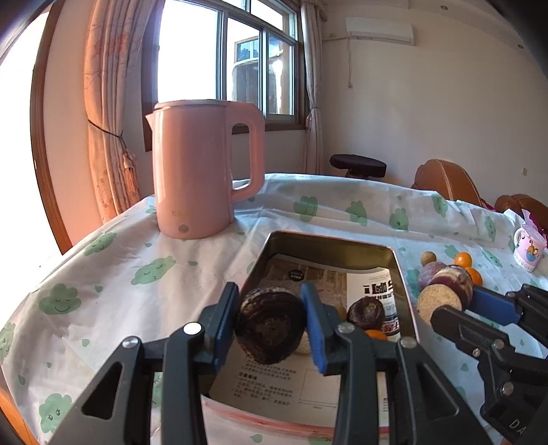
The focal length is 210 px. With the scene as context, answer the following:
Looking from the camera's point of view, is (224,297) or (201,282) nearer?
(224,297)

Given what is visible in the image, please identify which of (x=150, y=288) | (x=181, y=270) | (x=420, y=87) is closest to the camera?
(x=150, y=288)

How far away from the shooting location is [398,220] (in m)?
0.368

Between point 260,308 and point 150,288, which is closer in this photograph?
point 260,308

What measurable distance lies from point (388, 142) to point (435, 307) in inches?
99.93

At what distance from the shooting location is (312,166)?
2314mm

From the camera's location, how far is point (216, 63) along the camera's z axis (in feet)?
3.634

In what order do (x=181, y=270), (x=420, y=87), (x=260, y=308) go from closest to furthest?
(x=260, y=308) → (x=181, y=270) → (x=420, y=87)

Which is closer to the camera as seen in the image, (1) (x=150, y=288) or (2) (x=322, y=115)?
(1) (x=150, y=288)

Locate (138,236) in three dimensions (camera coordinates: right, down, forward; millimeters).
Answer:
(-225, 21, 301)

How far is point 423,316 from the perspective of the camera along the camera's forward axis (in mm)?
97

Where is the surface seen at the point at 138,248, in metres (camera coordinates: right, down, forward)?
(-0.215, 0.038, 0.286)

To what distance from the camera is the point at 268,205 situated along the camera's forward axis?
0.399 m

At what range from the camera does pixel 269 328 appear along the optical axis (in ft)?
0.300

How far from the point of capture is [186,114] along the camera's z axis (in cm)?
25.0

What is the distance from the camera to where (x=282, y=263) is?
10.22 inches

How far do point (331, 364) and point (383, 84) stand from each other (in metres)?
2.709

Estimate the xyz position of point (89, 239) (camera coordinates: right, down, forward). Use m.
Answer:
(-0.305, 0.022, 0.252)

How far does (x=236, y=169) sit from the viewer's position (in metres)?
1.457

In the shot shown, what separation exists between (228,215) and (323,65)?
261.0 centimetres

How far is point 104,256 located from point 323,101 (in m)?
2.629

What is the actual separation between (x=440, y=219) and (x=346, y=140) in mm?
2243

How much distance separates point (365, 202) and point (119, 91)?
0.917 metres
